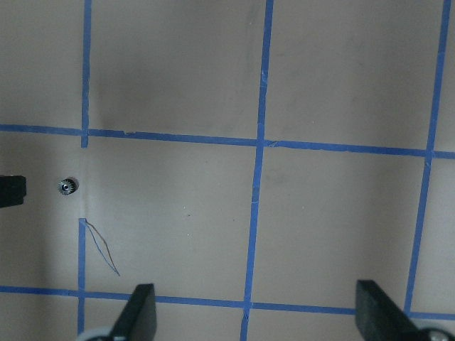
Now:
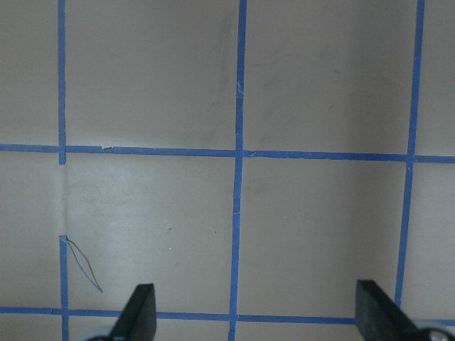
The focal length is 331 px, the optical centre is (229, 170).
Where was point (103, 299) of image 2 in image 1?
[120, 282]
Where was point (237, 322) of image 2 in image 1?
[250, 310]
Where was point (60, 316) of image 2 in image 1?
[76, 298]
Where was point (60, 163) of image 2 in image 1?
[82, 146]
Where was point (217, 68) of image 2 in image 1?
[242, 57]
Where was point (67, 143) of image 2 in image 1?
[89, 127]
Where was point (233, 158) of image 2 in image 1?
[254, 148]
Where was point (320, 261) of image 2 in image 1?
[336, 252]
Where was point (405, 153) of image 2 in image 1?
[424, 148]
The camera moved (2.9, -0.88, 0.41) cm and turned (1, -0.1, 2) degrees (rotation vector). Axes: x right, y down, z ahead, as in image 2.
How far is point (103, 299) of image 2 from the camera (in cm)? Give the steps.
Same point in image 1: (120, 282)
Lens distortion: small
Without the rotation = (120, 282) rotated by (-1, 0.1, -2) degrees = (124, 292)
Parallax in x = 124 - 103 = 21 px
Pixels from centre = 124 - 229 = -105 px
Depth = (focal length · move right - pixels from centre · move ahead) / parallax = (331 · 2.9 - (-105) · 0.41) / 21 = (959.9 - (-43.05)) / 21 = 1002.95 / 21 = 47.8 cm
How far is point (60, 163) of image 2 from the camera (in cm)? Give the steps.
Same point in image 1: (82, 146)
Lens distortion: small
Without the rotation = (82, 146) rotated by (-1, 0.1, -2) degrees = (82, 157)
Parallax in x = 82 - 60 = 22 px
Pixels from centre = 82 - 229 = -147 px
Depth = (focal length · move right - pixels from centre · move ahead) / parallax = (331 · 2.9 - (-147) · 0.41) / 22 = (959.9 - (-60.27)) / 22 = 1020.17 / 22 = 46.4 cm
